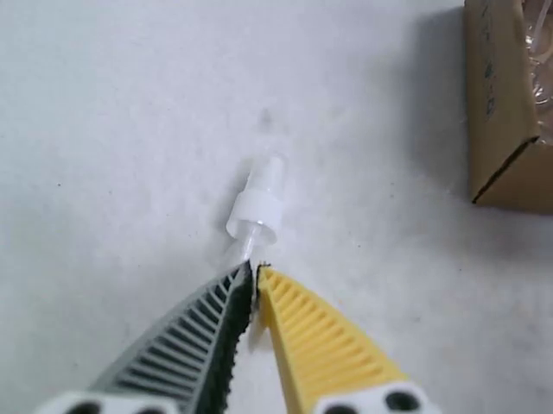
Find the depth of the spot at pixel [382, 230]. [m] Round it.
0.18 meters
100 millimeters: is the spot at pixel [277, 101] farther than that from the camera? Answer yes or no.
yes
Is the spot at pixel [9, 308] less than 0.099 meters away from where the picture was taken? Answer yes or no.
no
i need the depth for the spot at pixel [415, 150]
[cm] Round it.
20 centimeters
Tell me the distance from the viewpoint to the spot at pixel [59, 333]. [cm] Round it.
16 centimeters
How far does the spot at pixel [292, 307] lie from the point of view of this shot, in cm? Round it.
11 centimeters
